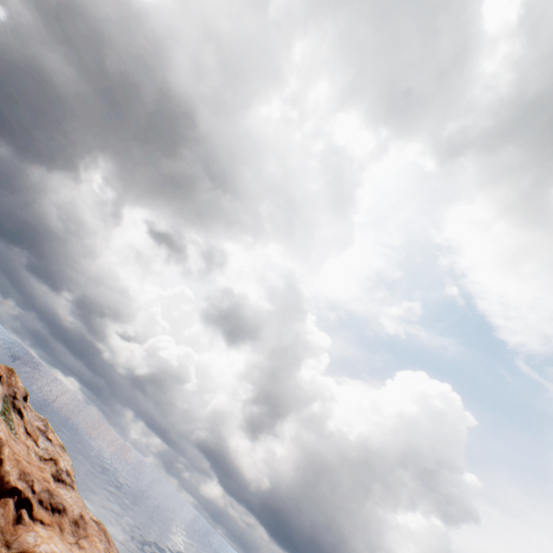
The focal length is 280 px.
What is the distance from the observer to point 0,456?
28.9 m

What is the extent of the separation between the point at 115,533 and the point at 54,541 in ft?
230

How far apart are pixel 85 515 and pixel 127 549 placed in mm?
61975

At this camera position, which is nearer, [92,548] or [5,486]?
[5,486]

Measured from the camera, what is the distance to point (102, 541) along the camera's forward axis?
37281 millimetres

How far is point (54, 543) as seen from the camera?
98.3 feet

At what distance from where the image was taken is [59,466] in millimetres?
43281

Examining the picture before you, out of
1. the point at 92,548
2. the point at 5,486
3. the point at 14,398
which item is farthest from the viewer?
the point at 14,398

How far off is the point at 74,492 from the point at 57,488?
990cm

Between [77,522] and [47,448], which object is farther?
[47,448]

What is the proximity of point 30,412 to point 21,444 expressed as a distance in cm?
779

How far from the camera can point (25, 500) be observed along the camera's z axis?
3005 centimetres

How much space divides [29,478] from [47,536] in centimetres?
631

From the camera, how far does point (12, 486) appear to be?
29312 millimetres

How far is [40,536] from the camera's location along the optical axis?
1150 inches

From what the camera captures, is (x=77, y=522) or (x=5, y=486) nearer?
(x=5, y=486)

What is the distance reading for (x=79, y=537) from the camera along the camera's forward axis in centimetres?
3453

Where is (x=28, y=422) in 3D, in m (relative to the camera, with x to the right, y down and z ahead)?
(-38.52, 22.71, 42.88)

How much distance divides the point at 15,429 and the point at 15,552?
17920mm

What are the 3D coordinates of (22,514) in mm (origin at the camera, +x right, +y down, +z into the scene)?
(-26842, 25196, 29266)

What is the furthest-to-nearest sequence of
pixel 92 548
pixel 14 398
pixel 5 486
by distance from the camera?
pixel 14 398
pixel 92 548
pixel 5 486

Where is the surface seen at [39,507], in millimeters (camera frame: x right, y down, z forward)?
(-26887, 26201, 31344)

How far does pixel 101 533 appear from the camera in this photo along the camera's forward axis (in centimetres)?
3809
